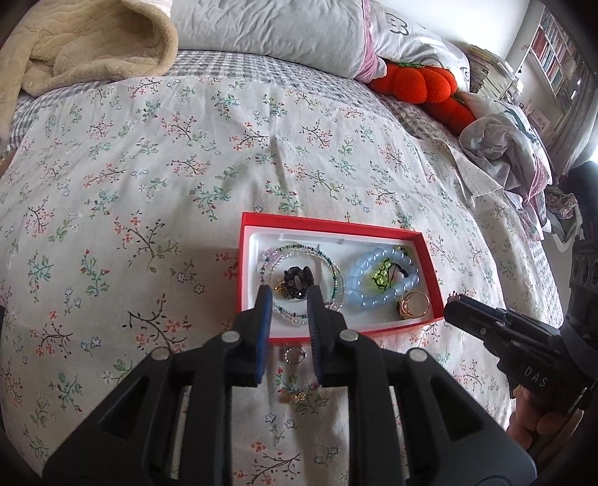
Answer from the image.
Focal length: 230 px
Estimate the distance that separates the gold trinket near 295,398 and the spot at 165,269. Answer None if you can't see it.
15.5 cm
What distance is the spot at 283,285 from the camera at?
16.5 cm
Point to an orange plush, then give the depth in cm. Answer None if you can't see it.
418,82, 53.2 cm
